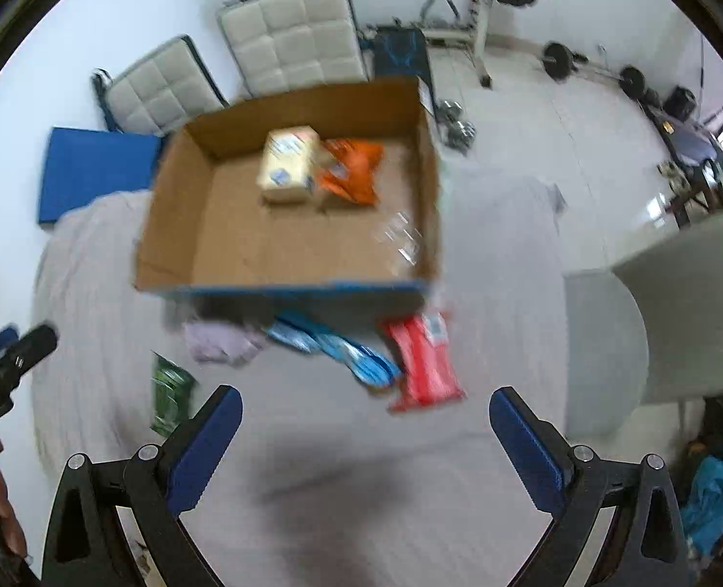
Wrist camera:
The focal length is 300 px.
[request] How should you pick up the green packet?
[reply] I should close my gripper gently around its middle so the soft wrapper isn't crushed or torn.
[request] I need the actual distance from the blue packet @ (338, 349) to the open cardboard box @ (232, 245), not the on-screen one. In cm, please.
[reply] 19.8 cm
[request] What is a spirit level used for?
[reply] A spirit level is used to check whether a surface is perfectly horizontal or vertical.
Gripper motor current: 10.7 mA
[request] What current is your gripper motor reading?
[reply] My gripper motor current reads 10.7 mA.
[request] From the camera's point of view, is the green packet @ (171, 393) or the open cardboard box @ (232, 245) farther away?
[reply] the open cardboard box
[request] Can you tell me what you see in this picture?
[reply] I see an open cardboard box holding a few items on a pale cloth-covered surface, with several colourful packets lying in front of it, my gripper jaws in the foreground and gym equipment on the floor behind.
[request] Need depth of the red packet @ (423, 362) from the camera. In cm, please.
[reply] 28.5 cm
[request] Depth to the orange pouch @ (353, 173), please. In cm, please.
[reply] 30.6 cm
